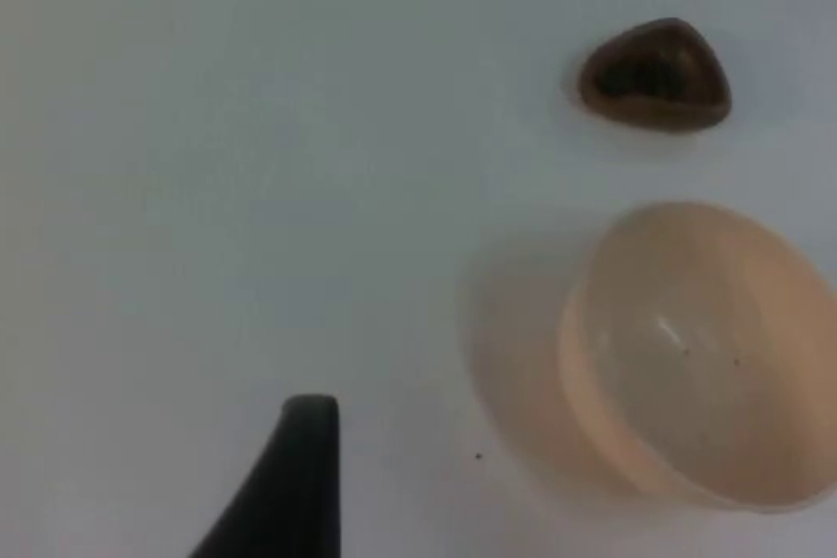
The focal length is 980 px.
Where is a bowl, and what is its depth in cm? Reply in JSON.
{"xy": [697, 349], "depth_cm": 51.2}
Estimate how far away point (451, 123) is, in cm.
54.9
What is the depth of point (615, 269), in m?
0.492
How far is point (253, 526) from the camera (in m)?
0.087
